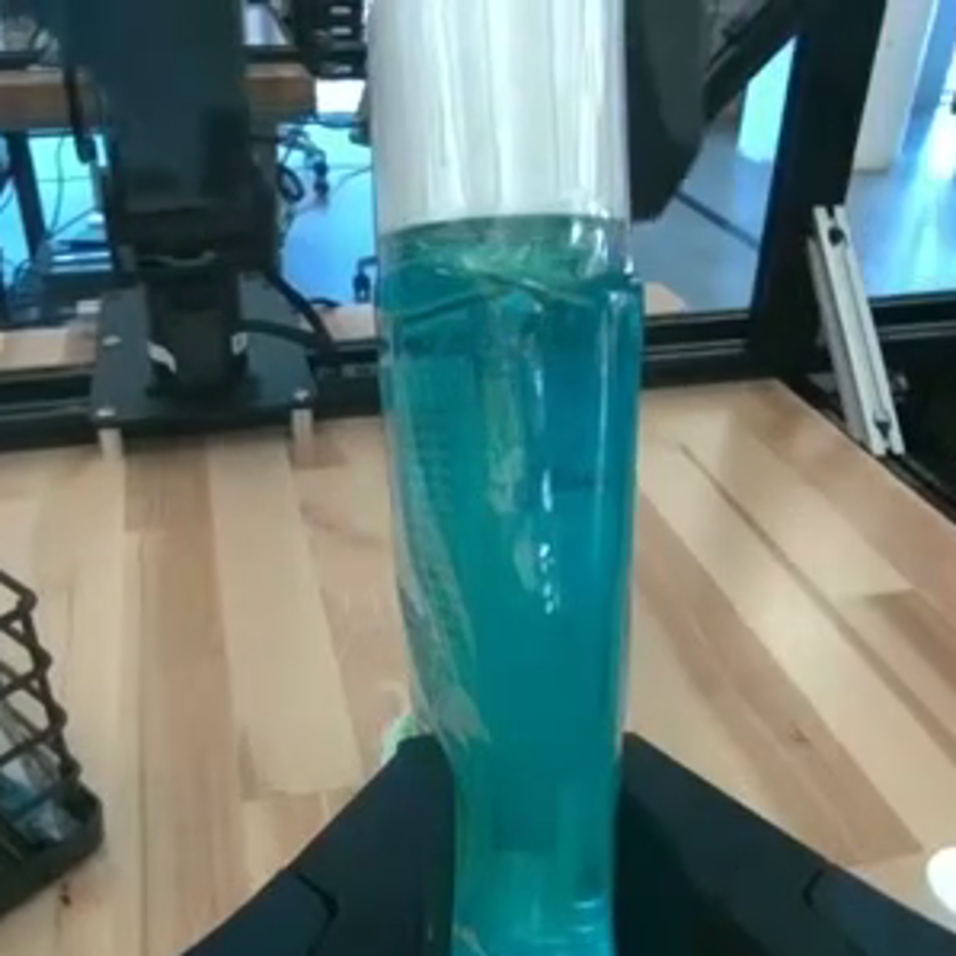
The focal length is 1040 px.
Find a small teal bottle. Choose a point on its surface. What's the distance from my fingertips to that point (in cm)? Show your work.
Where the fingertips would meet: pixel (531, 766), depth ~ 11.0 cm
Small teal bottle: pixel (509, 292), depth ~ 8.4 cm
Ahead = object depth - fingertip depth = 8.4 - 11.0 = -2.6 cm
Right of the fingertips ~ -0.4 cm
Down from the fingertips ~ -4.3 cm
Total distance = sqrt(ahead**2 + right**2 + down**2) = sqrt((-2.6)**2 + (-0.4)**2 + (-4.3)**2) = 5.0 cm
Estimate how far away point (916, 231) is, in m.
3.185
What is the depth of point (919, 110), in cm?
421.7
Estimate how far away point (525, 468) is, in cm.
8.6
